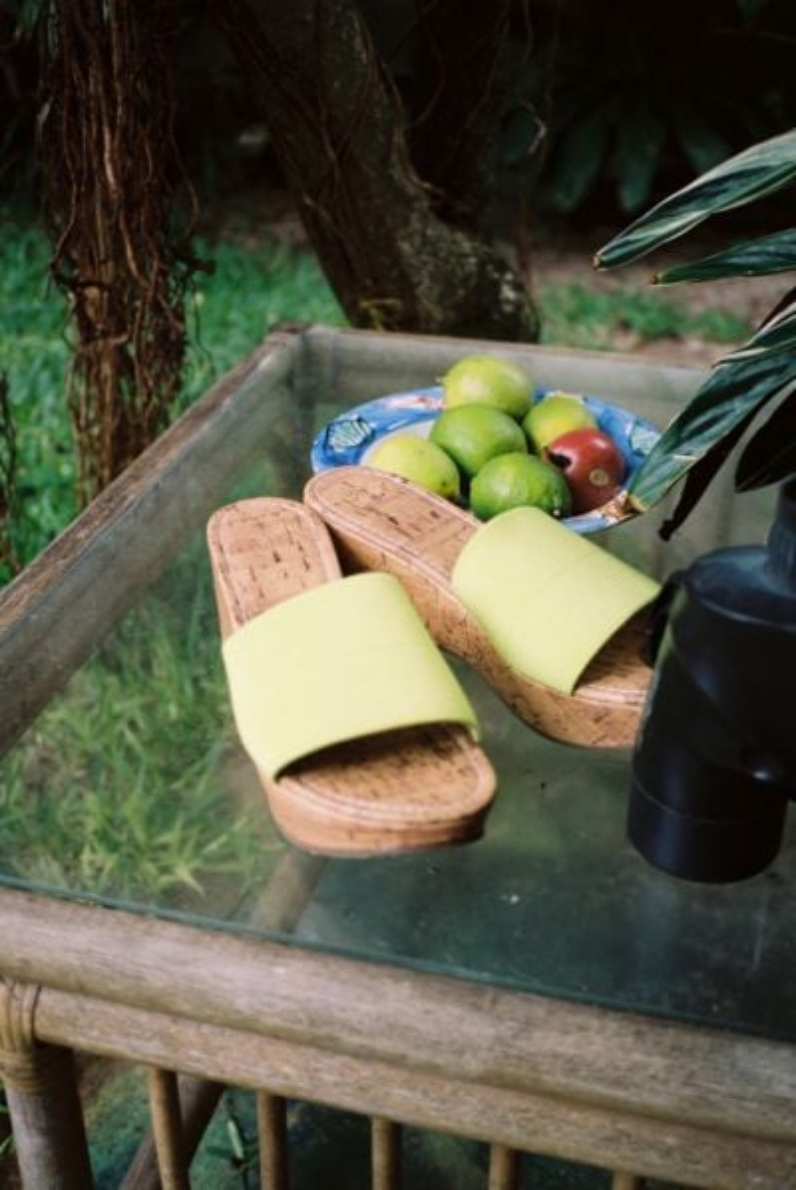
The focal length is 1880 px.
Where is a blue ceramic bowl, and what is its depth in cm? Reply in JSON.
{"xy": [426, 408], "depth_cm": 116.6}
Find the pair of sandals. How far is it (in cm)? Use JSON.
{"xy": [387, 665], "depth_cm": 84.7}
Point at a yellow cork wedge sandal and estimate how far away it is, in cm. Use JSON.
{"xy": [339, 693], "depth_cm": 83.4}
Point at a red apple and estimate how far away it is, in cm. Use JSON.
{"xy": [588, 466], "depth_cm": 108.1}
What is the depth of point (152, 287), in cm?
128.9
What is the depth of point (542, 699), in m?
0.902
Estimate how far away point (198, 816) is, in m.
0.902
